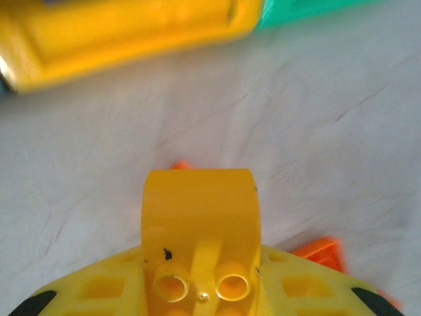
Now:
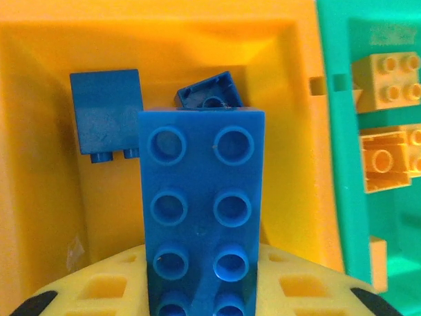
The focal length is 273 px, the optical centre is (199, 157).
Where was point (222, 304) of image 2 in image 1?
moved
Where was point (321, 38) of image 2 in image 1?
out of view
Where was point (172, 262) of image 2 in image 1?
moved
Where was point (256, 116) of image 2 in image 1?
moved
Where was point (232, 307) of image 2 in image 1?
moved
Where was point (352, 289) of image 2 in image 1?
on the gripper
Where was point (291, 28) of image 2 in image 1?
out of view
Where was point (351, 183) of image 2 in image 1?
out of view
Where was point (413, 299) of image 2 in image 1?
out of view
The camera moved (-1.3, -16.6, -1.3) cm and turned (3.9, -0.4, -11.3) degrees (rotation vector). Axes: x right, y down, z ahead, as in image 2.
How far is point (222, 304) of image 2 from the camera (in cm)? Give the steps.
Same point in image 1: it moved, so can't triangulate
Depth ≈ 7.3 cm
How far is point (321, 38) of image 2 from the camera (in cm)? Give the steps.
Same point in image 1: out of view, so can't triangulate
Depth ≈ 10.2 cm
